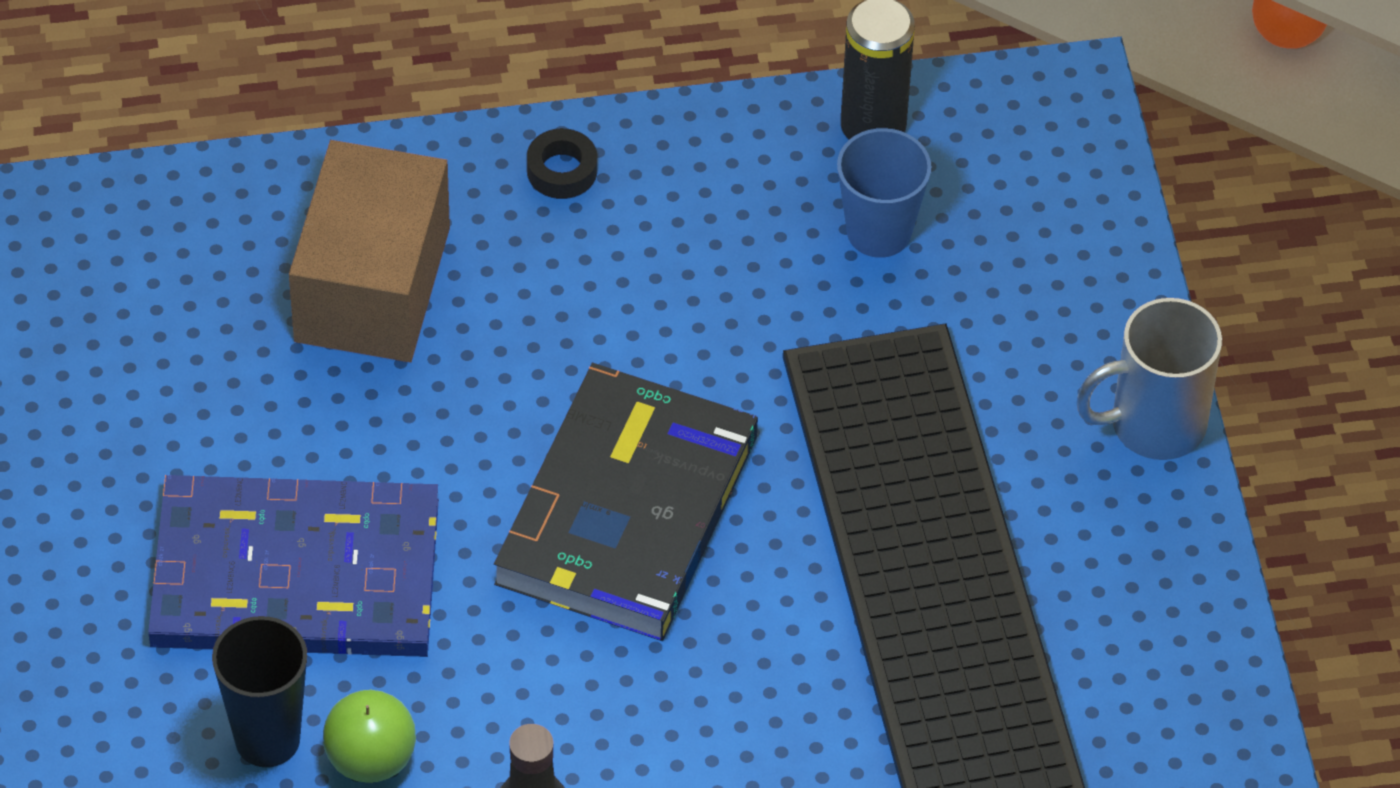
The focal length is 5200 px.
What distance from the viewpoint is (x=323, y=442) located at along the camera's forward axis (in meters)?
3.968

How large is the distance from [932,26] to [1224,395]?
0.542 meters

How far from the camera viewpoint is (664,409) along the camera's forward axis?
3.956 meters

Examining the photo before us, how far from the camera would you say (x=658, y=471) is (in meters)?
3.923

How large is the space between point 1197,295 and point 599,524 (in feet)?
4.777

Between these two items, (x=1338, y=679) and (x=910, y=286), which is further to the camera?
(x=1338, y=679)

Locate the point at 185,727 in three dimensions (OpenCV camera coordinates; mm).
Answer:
(-378, 245, 3820)

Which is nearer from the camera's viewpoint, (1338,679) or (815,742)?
(815,742)

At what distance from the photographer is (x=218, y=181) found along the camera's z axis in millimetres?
4110

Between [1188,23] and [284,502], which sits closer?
[284,502]

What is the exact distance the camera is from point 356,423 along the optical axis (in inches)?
156.64

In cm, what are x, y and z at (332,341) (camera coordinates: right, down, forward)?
(-28.3, -4.0, 400.9)

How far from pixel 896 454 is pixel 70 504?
2.056ft

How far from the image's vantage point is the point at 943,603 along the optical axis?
3878mm

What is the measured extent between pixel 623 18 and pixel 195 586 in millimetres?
1659

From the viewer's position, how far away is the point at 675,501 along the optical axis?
12.821 ft

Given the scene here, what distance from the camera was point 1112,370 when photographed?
12.810 feet

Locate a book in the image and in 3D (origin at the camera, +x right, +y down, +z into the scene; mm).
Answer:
[626, 501], at (-55, 81, 3907)
